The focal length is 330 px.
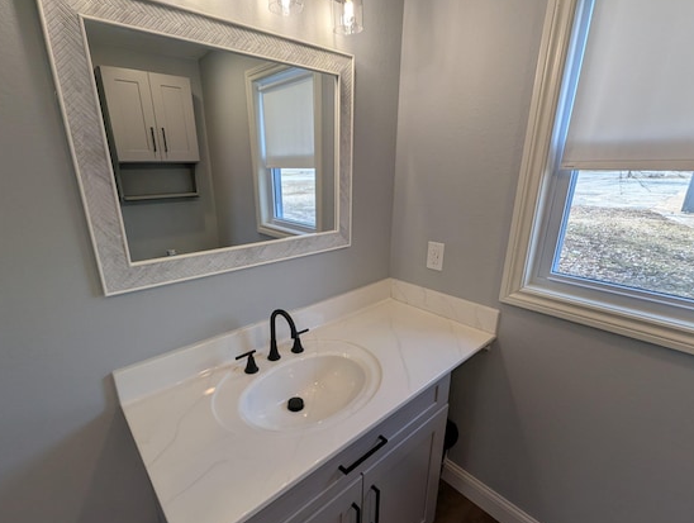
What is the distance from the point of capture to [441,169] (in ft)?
4.62

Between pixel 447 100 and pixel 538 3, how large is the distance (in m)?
0.36

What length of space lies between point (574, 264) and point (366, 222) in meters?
0.79

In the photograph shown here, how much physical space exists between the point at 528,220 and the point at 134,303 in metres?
1.29

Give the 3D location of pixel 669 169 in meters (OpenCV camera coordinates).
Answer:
(0.85, -0.24, 0.96)

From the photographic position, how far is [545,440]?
1296mm

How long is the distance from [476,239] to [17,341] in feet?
4.80

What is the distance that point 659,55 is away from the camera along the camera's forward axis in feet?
3.15

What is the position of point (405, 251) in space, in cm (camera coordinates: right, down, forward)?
(27, -4, 160)

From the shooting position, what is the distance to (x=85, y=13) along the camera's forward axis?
74 cm

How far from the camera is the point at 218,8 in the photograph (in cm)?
93

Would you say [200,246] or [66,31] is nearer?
[66,31]

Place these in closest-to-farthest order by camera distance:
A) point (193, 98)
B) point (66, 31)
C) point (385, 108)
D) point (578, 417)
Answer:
point (66, 31), point (193, 98), point (578, 417), point (385, 108)

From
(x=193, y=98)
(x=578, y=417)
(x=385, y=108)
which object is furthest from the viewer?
(x=385, y=108)

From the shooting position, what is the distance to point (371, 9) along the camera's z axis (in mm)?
1300

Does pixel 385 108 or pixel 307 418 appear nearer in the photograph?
pixel 307 418

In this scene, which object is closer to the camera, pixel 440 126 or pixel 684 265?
pixel 684 265

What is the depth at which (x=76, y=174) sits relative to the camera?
2.52 feet

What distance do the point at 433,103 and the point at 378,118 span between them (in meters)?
0.22

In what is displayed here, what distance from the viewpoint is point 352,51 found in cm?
128

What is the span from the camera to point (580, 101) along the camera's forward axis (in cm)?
110

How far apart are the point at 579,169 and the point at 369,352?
0.90m

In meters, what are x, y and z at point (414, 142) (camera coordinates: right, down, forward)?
(0.28, -0.50, 1.47)
